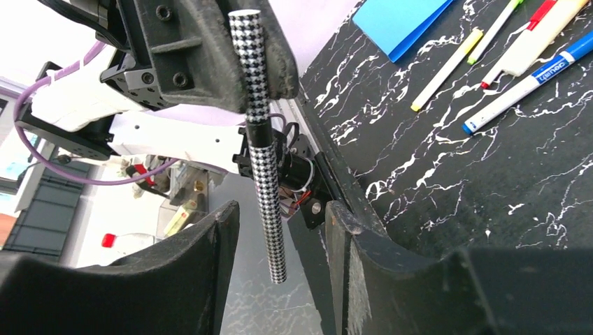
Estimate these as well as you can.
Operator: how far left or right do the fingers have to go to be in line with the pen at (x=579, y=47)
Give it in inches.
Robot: right by 11.0 in
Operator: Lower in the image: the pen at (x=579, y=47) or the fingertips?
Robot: the fingertips
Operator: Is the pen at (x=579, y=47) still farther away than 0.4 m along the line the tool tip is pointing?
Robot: no
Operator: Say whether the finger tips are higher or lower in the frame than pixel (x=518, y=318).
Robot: higher
